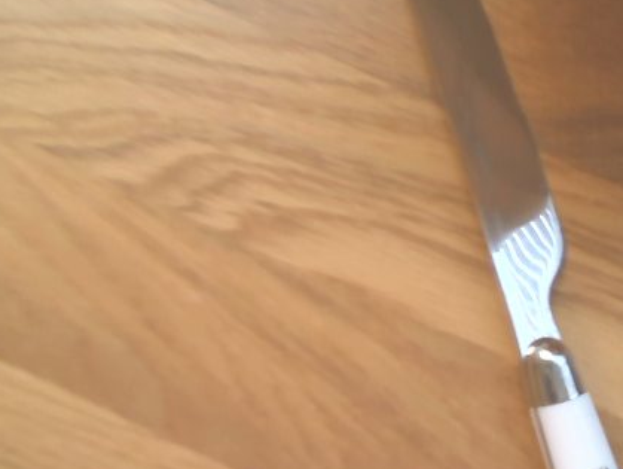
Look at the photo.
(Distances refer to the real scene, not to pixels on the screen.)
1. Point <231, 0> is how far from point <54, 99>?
0.044 meters
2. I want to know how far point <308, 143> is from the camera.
0.197 meters
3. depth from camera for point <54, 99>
0.199 meters
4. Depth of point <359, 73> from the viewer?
0.197 meters
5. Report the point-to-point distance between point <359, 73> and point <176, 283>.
0.061 meters
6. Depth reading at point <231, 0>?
0.199 meters
